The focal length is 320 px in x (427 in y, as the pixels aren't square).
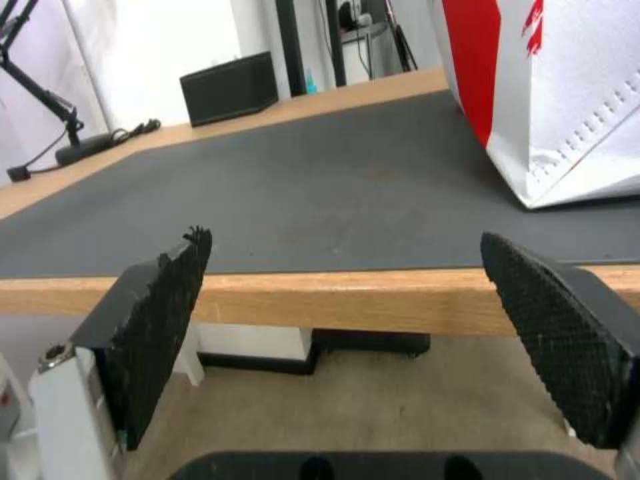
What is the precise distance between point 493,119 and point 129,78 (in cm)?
110.5

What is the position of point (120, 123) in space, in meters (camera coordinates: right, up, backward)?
(-0.668, 0.296, -1.072)

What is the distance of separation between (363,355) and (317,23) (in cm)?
107.1

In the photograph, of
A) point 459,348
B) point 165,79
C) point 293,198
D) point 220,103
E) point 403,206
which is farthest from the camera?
point 459,348

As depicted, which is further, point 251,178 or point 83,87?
point 83,87

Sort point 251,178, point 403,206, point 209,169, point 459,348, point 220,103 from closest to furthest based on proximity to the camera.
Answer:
point 403,206
point 251,178
point 209,169
point 220,103
point 459,348

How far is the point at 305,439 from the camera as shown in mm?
1055

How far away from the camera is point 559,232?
0.641ft

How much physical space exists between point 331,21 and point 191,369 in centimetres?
124.7

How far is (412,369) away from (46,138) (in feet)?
4.634

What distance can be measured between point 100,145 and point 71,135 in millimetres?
92

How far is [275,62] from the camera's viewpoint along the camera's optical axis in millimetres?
1045

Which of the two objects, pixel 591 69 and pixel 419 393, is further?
pixel 419 393

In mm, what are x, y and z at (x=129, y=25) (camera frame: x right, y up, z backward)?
(-559, 473, -936)

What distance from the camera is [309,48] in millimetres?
1314

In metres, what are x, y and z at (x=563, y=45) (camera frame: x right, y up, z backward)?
(0.129, 0.079, -0.174)

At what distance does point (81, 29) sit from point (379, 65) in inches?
67.21

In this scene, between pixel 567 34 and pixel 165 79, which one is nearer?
pixel 567 34

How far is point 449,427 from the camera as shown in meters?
0.977

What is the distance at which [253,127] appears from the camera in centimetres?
63.8

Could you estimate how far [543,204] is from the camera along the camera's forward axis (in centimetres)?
20.6

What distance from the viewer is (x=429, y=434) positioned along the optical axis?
3.196 feet

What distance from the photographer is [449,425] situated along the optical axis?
98.1 cm
